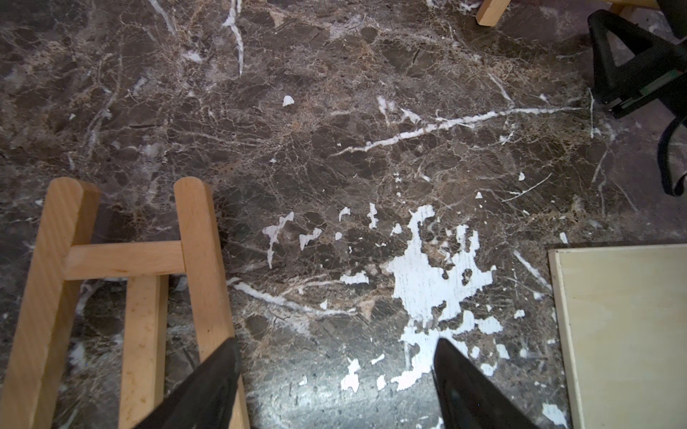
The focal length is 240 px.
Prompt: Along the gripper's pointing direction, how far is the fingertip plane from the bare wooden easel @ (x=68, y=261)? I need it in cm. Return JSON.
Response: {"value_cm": 4.9}

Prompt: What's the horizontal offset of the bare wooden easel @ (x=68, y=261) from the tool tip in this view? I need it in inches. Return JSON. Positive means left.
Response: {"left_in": 6.0}

